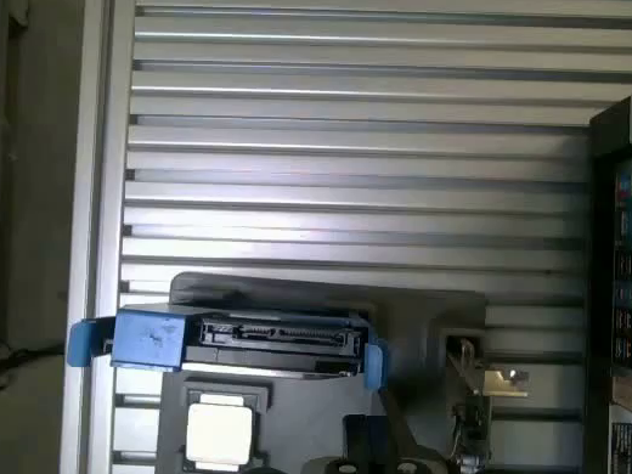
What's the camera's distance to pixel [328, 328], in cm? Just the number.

18.3

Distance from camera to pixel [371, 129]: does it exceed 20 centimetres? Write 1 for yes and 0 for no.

1

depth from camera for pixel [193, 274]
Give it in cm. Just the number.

33.6

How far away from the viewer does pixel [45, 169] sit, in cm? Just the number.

121.7

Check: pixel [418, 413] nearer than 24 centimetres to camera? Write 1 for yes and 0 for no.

0

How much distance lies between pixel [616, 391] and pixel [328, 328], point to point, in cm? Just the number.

22.7

